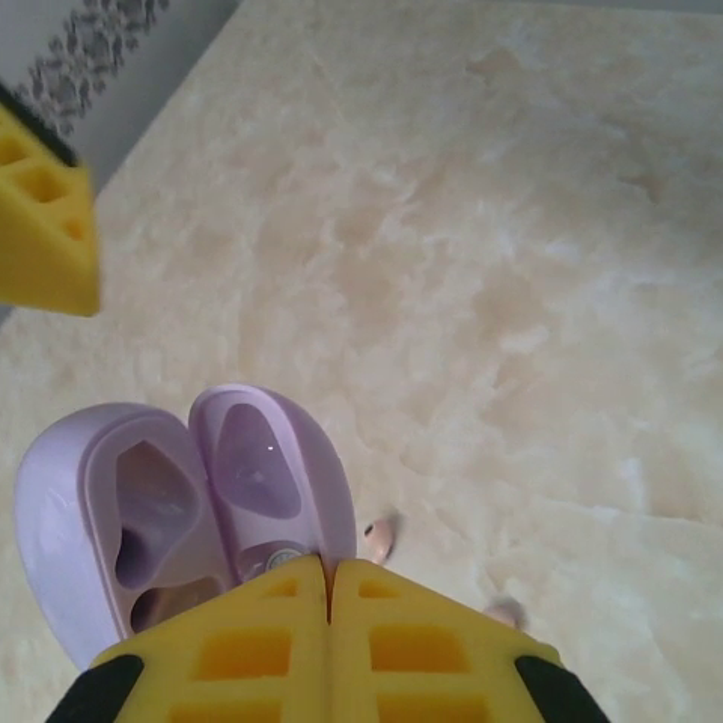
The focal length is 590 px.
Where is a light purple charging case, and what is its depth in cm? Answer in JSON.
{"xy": [145, 512], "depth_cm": 10.4}
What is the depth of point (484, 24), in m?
0.429
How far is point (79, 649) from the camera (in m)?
0.093
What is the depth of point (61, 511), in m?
0.091
